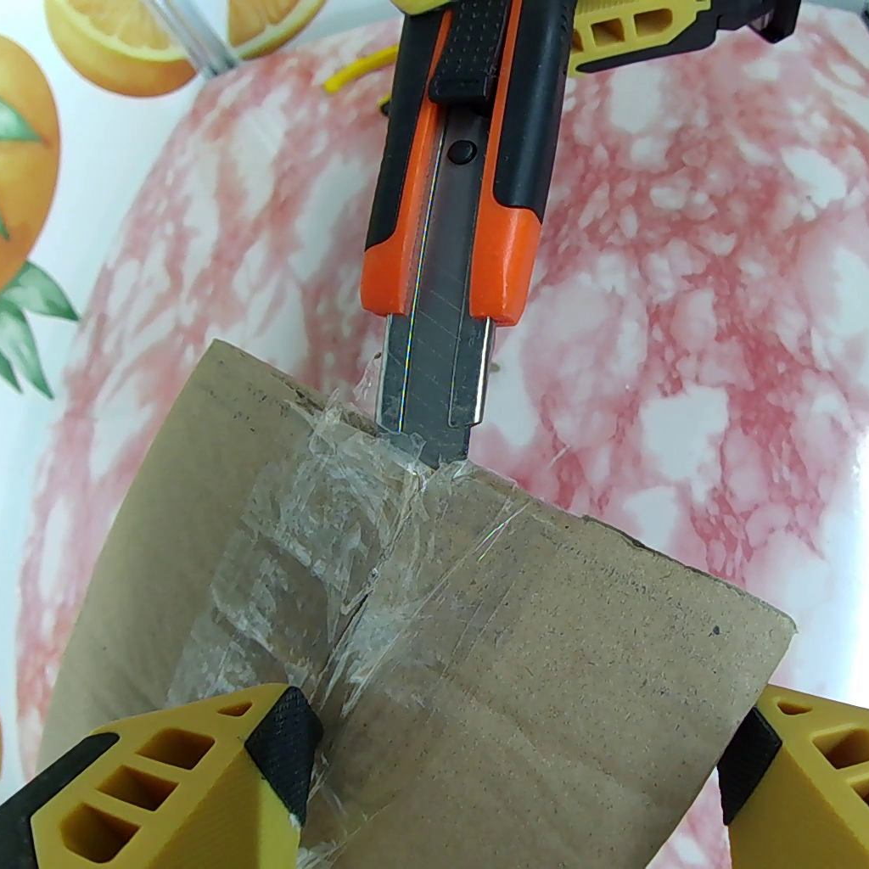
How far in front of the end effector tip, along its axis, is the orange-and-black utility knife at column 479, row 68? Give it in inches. 2
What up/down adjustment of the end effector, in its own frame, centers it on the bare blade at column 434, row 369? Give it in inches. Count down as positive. -2
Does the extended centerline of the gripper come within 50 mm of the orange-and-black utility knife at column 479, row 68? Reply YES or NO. NO.
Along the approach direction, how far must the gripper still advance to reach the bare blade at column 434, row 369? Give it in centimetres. 3
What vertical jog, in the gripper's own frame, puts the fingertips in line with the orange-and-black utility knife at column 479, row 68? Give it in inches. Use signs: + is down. -4
